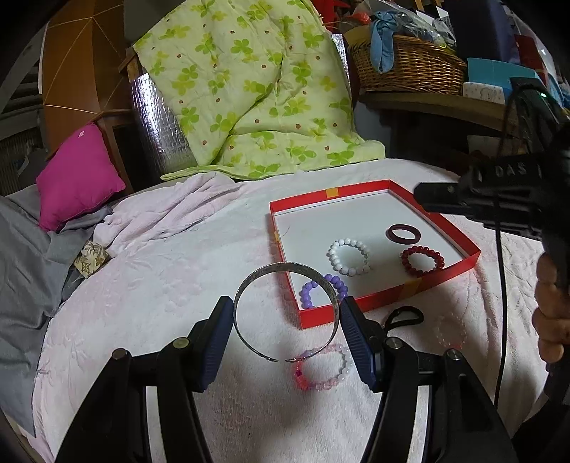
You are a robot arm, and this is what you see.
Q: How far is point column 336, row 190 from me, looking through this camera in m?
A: ~0.422 m
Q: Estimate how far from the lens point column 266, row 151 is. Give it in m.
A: ~0.759 m
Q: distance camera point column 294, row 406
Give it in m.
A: ~0.154 m
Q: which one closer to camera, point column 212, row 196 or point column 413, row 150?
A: Point column 212, row 196
